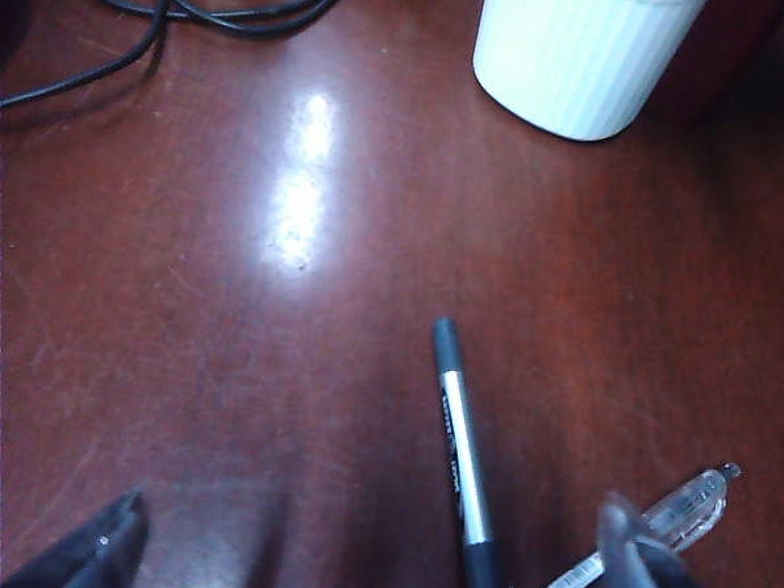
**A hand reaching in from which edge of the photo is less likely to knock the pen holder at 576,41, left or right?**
left

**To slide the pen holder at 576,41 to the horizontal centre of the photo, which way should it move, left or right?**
left

